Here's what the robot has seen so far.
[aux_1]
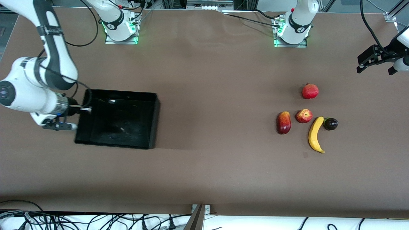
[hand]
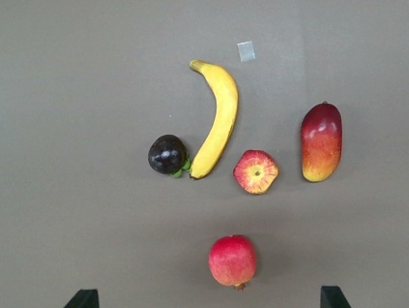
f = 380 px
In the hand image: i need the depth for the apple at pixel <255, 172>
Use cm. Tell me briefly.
Close to 55.8 centimetres.

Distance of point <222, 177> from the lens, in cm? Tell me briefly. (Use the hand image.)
Roughly 62.5 centimetres from the viewpoint.

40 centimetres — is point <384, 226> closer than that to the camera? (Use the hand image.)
No.

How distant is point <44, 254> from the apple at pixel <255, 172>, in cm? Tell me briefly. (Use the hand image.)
40.2 centimetres or so.

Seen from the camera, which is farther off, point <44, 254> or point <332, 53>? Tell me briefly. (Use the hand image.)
Point <44, 254>, I'd say.

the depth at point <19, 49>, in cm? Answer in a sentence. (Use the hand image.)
The camera is 64.4 centimetres from point <19, 49>.

